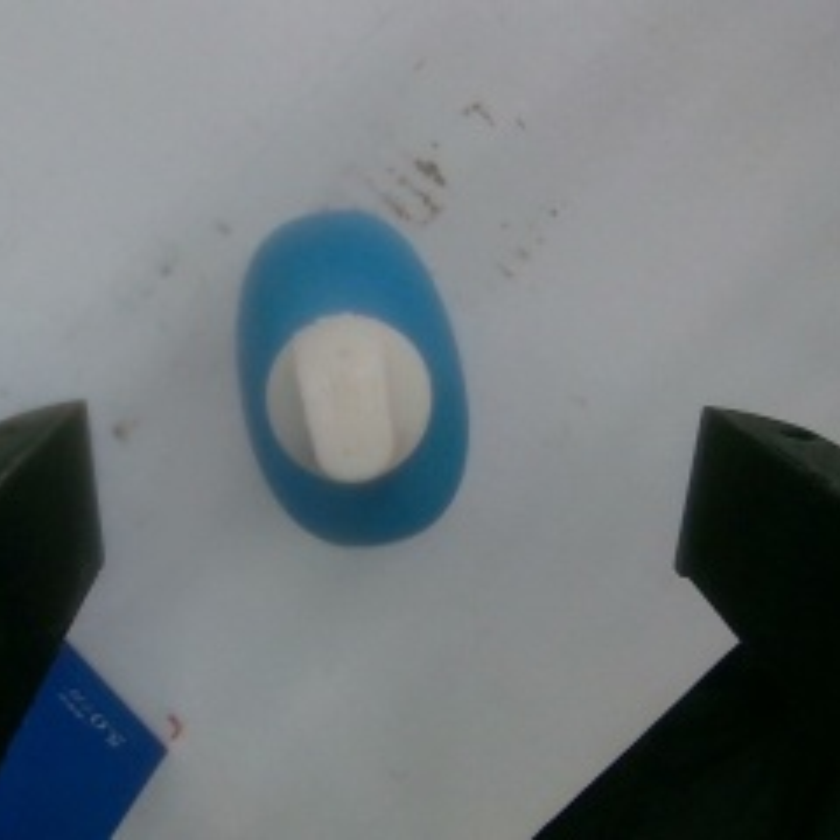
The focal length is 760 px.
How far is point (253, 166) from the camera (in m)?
0.342
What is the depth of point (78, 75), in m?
0.349
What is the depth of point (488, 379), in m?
0.334
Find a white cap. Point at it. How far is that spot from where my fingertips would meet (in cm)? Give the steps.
Where the fingertips would meet: at (380, 471), depth ≈ 11.4 cm
White cap: at (348, 376), depth ≈ 14.1 cm
Ahead = object depth - fingertip depth = 14.1 - 11.4 = 2.7 cm
Right of the fingertips ≈ -0.4 cm
Down from the fingertips ≈ -1.6 cm
Distance = √(ahead² + right² + down²) = √(2.7² + (-0.4)² + (-1.6)²) = 3.2 cm
